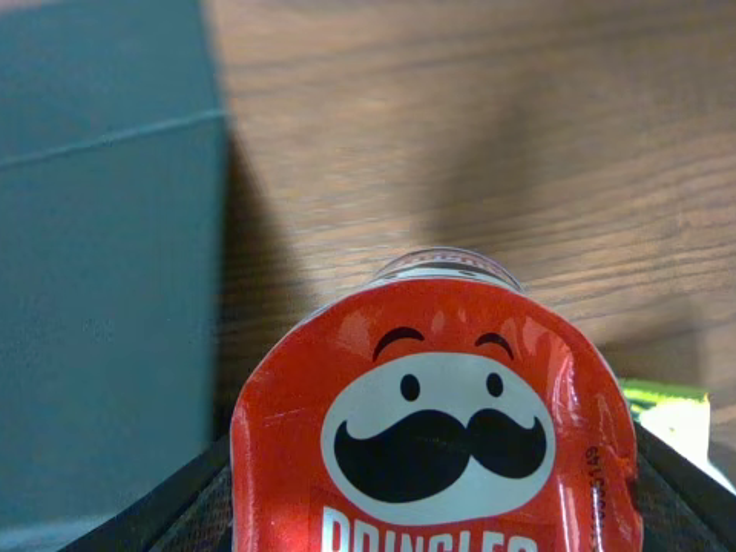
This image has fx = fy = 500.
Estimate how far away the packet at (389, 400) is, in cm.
7.2
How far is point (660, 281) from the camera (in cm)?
23.2
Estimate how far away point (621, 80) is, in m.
0.228
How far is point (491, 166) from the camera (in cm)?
23.7
